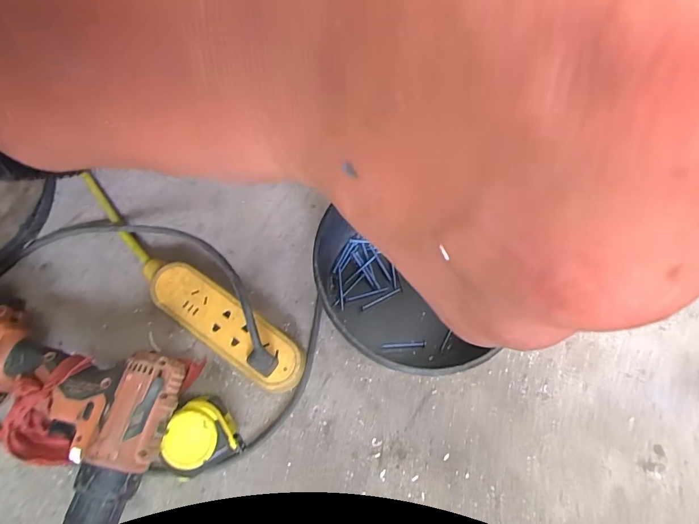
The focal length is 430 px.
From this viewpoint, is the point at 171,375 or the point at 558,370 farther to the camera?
the point at 558,370

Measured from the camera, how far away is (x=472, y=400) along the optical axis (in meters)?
0.420

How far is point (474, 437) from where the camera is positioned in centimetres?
41.0

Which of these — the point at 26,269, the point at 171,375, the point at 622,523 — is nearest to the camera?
the point at 171,375

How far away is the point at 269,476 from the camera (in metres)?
0.395

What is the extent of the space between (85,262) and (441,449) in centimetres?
40.5

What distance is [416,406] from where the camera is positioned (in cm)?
41.9

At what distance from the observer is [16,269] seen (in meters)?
0.430

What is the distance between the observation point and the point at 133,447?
0.327 meters

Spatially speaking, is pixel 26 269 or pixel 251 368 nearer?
pixel 251 368

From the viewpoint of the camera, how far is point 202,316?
0.406 m

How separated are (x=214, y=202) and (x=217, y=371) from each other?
185mm

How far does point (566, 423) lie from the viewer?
0.417 metres

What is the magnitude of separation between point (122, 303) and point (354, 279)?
0.238 meters

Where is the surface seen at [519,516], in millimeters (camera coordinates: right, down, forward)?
(156, 234, 391)

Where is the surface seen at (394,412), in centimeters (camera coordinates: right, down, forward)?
(4.4, 14.8, 41.7)

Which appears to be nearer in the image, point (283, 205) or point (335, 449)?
point (335, 449)

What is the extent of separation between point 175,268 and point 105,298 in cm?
8.3

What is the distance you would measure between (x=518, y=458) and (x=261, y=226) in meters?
0.350

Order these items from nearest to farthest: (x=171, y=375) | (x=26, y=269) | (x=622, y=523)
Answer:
(x=171, y=375) < (x=622, y=523) < (x=26, y=269)

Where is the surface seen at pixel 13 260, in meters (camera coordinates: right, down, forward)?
(-0.338, -0.002, 0.427)

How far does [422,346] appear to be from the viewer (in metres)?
0.429

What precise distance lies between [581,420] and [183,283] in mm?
413
